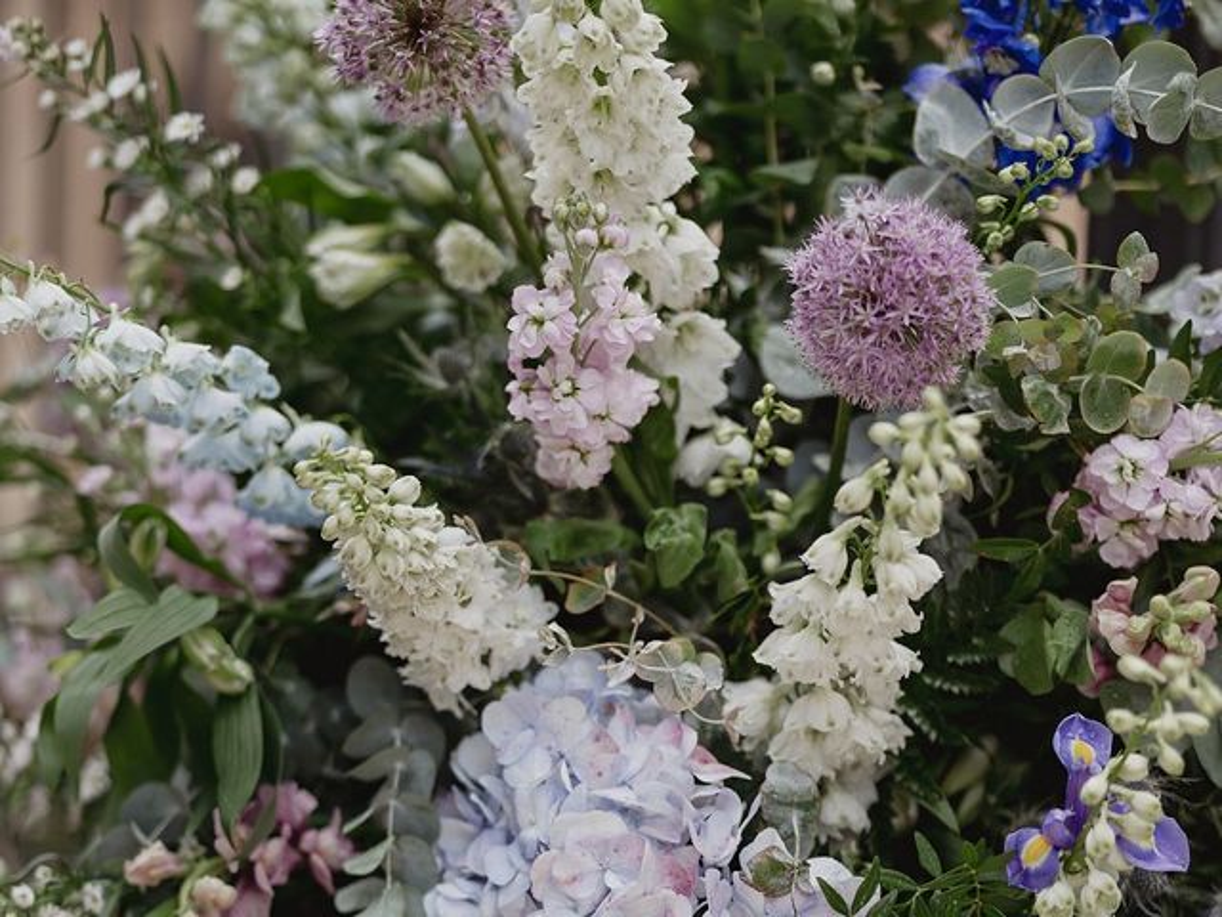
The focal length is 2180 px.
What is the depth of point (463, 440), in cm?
105.8
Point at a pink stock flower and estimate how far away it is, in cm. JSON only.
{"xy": [579, 367], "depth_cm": 90.7}
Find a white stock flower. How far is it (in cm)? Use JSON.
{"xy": [424, 579], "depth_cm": 87.5}
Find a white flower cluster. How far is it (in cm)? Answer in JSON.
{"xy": [856, 621], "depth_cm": 83.8}
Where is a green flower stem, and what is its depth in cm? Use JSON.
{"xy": [505, 195], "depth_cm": 100.1}
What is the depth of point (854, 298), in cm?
83.7
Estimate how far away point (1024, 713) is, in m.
0.975
